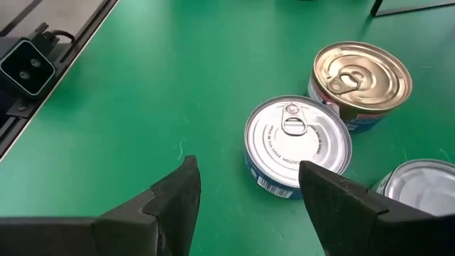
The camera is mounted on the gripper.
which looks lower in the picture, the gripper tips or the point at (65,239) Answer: The point at (65,239).
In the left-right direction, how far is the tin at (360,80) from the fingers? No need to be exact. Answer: 11 cm right.
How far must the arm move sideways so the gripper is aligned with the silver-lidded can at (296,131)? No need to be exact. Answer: 4 cm right.
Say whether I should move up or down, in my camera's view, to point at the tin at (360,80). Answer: Up.
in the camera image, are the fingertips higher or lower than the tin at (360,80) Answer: Lower.
